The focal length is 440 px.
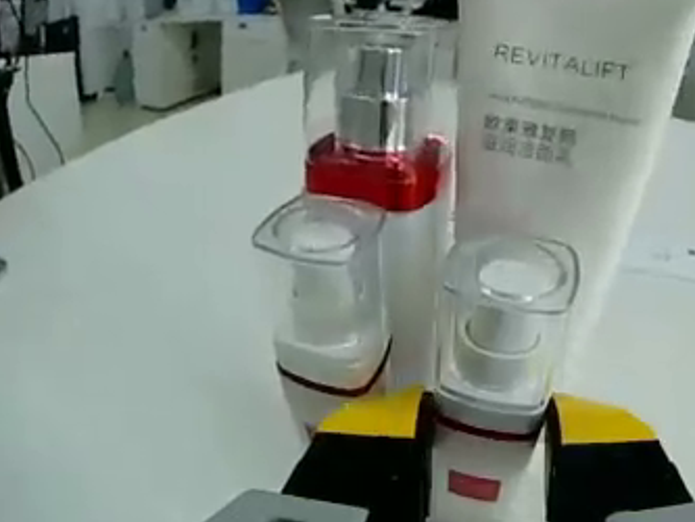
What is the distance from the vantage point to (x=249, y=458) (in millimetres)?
182

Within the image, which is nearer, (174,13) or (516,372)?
(516,372)

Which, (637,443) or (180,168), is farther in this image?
(180,168)

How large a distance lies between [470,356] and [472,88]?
0.060 metres

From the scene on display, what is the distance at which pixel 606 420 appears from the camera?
82 mm

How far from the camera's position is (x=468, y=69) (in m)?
0.092

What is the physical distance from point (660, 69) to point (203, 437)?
22.1 centimetres

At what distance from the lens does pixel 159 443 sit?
0.611ft

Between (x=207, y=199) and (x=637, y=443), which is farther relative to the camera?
(x=207, y=199)

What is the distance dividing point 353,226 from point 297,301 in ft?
0.075

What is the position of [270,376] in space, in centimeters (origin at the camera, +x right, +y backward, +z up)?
(-4.2, -22.2, -5.9)

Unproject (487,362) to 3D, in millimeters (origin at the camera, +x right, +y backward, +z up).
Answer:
(28, -88, -22)

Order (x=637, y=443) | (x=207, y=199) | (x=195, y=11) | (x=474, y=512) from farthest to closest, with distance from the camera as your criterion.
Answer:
(x=195, y=11) → (x=207, y=199) → (x=474, y=512) → (x=637, y=443)

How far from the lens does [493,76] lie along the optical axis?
88 mm

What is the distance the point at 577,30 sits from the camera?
7.4 centimetres

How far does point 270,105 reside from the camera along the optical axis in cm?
64.6

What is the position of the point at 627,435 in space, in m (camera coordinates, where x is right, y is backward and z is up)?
(0.055, -0.075, -0.040)

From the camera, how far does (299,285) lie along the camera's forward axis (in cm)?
10.4

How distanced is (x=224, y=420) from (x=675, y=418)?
21.9cm

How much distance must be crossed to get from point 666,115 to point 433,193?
0.062 metres

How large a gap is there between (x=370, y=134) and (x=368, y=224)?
2.4 centimetres

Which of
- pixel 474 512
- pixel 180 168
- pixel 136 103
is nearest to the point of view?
pixel 474 512

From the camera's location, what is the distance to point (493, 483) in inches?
4.32
